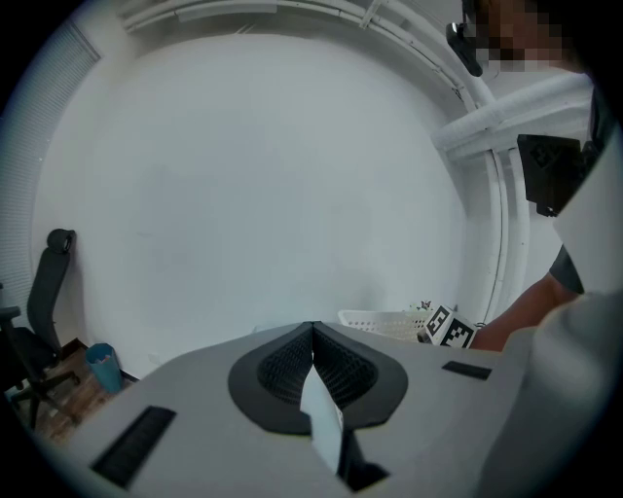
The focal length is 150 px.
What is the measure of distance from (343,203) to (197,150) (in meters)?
0.696

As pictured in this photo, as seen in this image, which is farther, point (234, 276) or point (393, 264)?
point (393, 264)

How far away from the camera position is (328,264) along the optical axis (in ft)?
2.093

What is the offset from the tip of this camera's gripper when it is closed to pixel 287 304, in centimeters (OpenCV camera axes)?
(-11.0, 18.6, 49.8)

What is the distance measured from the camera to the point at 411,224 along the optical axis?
0.740 meters

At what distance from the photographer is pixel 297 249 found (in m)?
0.601

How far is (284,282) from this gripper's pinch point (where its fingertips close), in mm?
511

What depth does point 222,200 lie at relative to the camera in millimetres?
516

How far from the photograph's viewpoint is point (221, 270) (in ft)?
1.761

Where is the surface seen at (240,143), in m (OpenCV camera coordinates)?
(-0.300, -0.455, 0.508)

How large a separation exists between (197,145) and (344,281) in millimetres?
914

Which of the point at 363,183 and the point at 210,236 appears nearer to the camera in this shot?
the point at 210,236

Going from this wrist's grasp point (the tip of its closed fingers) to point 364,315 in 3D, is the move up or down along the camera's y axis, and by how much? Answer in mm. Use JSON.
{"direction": "down", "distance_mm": 108}

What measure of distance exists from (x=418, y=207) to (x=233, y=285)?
3.476 feet

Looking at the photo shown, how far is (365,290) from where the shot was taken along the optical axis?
696mm

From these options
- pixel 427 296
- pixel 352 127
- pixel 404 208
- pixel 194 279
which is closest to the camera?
pixel 194 279

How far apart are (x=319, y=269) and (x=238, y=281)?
347 millimetres

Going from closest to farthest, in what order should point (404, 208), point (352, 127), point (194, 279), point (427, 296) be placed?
point (194, 279) → point (352, 127) → point (404, 208) → point (427, 296)

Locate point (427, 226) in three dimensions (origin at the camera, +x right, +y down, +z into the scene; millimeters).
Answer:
(739, -151, 780)

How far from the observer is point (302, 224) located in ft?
1.960

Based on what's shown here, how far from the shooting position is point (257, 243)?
563 millimetres

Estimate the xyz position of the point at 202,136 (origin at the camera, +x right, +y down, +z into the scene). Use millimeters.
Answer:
(-480, -504, 462)

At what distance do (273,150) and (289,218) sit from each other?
1.011 ft

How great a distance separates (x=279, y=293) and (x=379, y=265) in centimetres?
50.1

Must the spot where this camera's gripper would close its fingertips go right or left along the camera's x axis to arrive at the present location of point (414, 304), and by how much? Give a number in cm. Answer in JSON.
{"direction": "right", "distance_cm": 45.6}

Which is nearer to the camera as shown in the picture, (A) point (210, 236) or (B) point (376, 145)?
(A) point (210, 236)

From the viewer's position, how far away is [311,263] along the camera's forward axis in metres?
0.619
